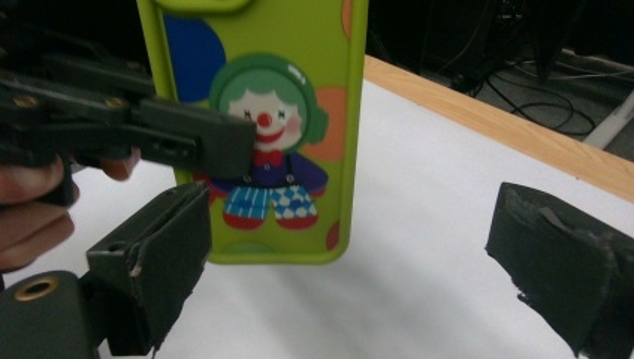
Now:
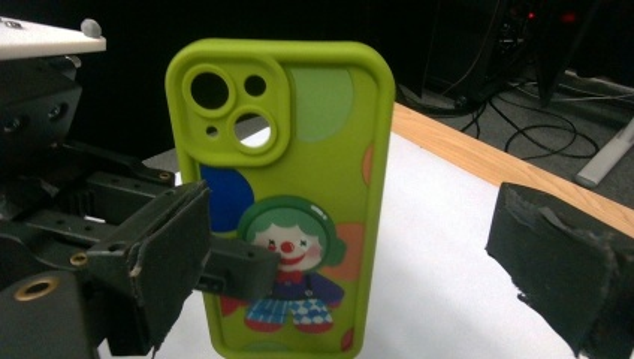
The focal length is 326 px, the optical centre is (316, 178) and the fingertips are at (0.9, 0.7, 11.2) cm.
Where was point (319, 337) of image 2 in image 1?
[303, 234]
